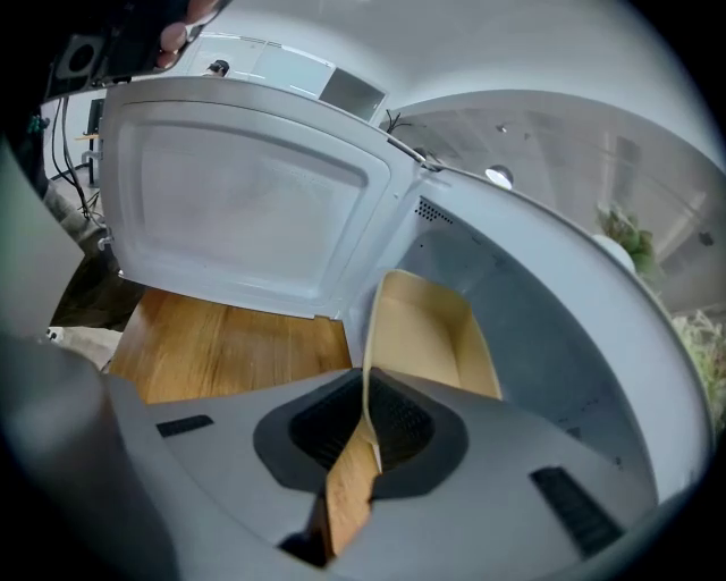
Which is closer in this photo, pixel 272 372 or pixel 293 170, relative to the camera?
pixel 293 170

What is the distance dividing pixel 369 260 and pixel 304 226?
0.301ft

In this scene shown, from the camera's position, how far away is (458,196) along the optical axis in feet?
0.43

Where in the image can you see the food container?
(427,334)

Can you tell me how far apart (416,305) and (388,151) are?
17.2 centimetres

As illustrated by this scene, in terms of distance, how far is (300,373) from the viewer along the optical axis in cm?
20.9

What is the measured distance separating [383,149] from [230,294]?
26.8 centimetres

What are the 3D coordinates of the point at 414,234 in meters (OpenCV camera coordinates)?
(0.063, -0.068, 0.209)

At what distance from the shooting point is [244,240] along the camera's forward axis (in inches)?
6.81

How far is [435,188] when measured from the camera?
0.15 m

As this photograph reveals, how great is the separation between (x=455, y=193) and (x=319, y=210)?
140 mm

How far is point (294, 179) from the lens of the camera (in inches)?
5.85

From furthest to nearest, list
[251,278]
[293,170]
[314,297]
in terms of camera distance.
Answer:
[314,297]
[251,278]
[293,170]

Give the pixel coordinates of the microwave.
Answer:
[545,329]

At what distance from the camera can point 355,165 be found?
0.479 feet

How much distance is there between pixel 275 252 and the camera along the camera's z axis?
19.5 centimetres

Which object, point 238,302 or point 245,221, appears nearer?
point 245,221

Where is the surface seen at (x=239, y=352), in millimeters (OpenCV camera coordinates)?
(-165, 86, 187)

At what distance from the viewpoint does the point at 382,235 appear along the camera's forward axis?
0.20 m

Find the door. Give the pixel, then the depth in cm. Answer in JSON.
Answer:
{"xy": [244, 216], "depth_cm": 15.6}
